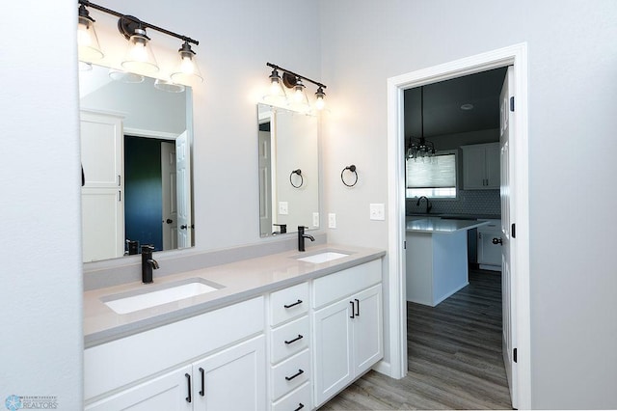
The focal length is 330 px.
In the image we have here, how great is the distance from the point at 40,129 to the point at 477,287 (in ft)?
16.3

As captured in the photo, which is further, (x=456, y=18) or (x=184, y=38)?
(x=456, y=18)

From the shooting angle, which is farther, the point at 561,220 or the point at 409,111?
the point at 409,111

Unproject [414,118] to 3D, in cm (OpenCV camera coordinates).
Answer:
(179, -148, 564)

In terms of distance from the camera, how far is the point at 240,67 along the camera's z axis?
214cm

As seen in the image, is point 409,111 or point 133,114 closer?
point 133,114

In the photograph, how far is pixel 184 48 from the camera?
1.73m

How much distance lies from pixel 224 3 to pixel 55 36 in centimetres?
147

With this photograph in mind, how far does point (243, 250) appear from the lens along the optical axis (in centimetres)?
212

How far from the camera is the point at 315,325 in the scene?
1.84 metres

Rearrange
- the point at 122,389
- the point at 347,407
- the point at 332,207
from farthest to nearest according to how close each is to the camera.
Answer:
1. the point at 332,207
2. the point at 347,407
3. the point at 122,389

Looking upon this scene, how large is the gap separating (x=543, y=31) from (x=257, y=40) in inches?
65.9

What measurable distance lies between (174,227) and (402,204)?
60.0 inches

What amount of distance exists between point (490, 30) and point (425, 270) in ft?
8.47

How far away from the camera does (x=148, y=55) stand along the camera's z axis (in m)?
1.61

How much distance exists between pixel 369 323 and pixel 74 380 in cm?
178

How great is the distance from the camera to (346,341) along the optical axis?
6.77 ft

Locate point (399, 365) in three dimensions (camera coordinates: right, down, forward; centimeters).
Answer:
(64, 113, 236)

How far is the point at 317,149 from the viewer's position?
8.92ft

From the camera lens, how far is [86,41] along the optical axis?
56.6 inches

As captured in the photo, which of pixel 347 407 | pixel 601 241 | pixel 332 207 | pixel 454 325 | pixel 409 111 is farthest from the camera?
pixel 409 111

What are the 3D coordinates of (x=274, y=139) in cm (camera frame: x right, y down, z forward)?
(-25, -47, 239)

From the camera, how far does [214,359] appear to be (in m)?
1.35
